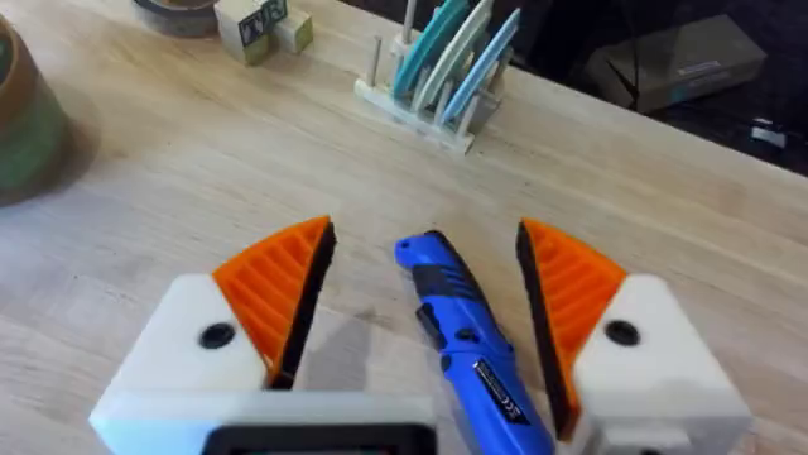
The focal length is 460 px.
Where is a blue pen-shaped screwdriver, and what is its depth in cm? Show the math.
Pixel: (469, 343)
Opposite edges: (440, 363), (503, 336)
Size in pixels = √((503 - 440)² + (363 - 336)²) = 69 px
Real size ≈ 5.0 cm
Depth = focal length × real size / size in pixels = 460 × 5.0 / 69 = 33.3 cm
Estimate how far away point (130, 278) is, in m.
0.356
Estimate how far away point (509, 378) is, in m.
0.322
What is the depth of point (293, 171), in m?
0.416
